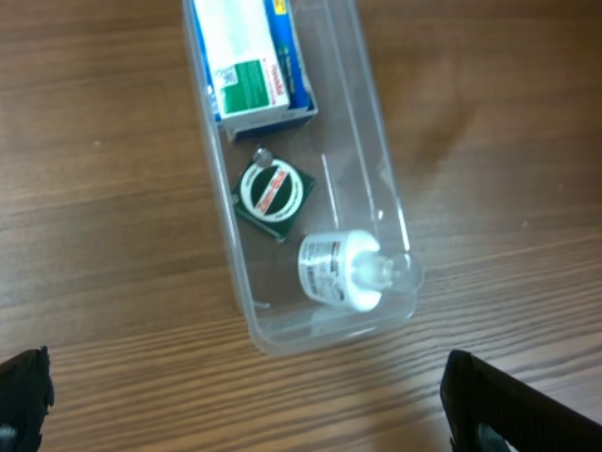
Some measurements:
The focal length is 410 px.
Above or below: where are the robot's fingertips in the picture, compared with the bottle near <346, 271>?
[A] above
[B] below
[B]

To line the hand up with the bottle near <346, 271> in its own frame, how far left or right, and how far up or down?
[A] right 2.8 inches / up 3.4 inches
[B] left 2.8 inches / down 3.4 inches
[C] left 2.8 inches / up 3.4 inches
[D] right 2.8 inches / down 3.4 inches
[D]

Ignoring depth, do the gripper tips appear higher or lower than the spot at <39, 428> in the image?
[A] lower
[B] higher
[B]

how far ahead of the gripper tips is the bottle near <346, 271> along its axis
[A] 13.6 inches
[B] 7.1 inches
[B]

